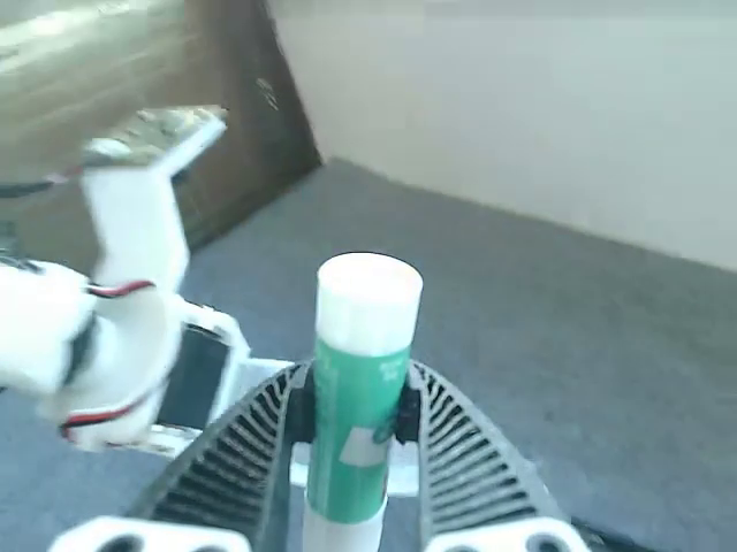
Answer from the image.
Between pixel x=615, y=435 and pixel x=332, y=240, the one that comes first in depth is pixel x=615, y=435.
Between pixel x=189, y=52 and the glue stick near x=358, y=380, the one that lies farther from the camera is pixel x=189, y=52.
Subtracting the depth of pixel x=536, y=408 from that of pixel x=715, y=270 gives 65 mm.
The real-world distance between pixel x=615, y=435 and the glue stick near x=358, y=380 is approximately 322 mm.
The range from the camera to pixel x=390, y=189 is 702 mm.
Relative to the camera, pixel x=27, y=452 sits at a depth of 485 mm.
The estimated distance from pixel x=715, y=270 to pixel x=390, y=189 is 388 mm.
